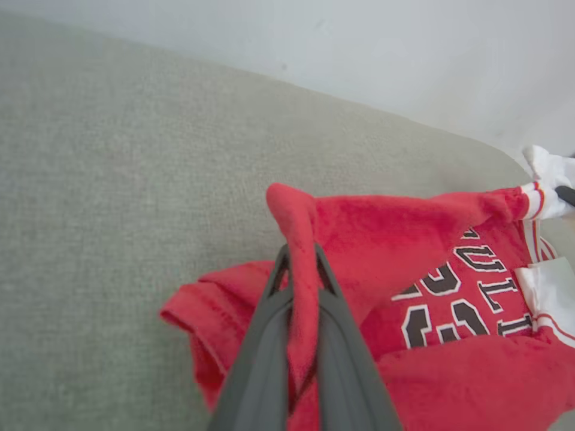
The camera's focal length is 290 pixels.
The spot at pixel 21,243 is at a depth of 119 millimetres.
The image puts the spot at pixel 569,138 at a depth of 1074 millimetres.
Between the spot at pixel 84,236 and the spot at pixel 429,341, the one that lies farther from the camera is the spot at pixel 429,341.
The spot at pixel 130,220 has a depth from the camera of 144 millimetres.
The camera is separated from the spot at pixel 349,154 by 269 millimetres.
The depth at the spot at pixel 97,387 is 106 millimetres.
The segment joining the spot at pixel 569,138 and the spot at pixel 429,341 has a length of 1402 millimetres.
